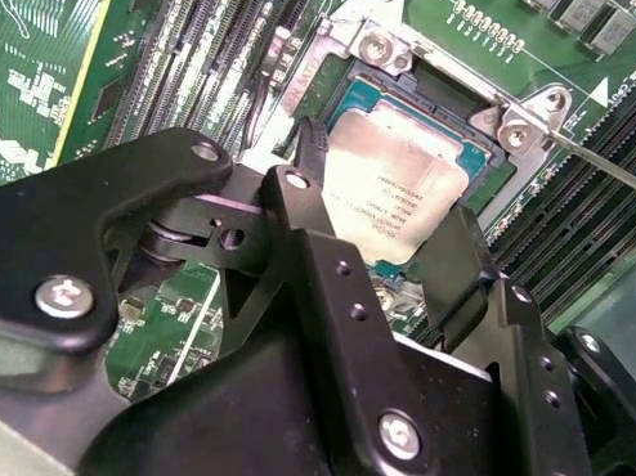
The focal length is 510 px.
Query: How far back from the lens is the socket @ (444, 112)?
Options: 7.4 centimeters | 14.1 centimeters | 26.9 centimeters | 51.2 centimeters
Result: 14.1 centimeters
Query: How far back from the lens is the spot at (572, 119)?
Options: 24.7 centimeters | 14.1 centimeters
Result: 14.1 centimeters
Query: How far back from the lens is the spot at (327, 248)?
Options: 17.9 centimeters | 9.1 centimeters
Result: 9.1 centimeters
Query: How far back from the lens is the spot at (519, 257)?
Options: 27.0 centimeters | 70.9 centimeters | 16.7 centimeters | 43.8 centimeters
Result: 16.7 centimeters
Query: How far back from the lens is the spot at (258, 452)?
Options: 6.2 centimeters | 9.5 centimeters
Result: 6.2 centimeters
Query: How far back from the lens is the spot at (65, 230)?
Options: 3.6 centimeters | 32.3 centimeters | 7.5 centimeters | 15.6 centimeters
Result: 7.5 centimeters
